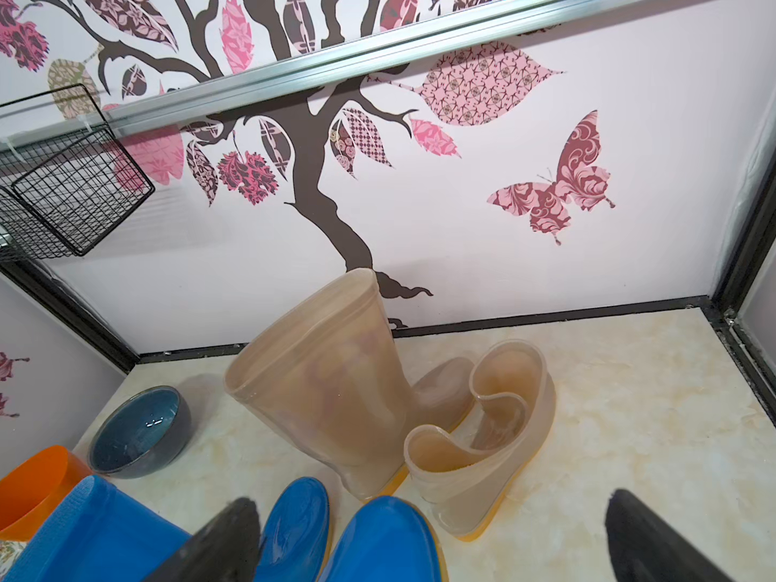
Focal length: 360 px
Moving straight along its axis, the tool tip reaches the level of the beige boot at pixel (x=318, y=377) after 0.22 m.
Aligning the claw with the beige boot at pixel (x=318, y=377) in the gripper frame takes 0.11 m to the left and 0.12 m down.
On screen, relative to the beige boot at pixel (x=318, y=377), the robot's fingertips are lower.
